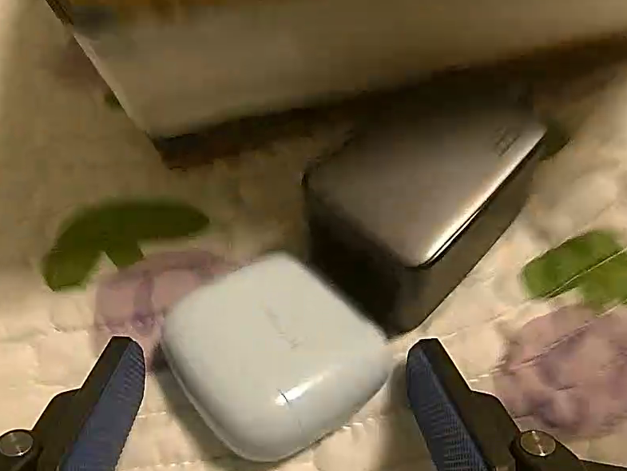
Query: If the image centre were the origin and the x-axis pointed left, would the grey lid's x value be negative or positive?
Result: negative
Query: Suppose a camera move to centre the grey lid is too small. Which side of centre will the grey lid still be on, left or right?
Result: right
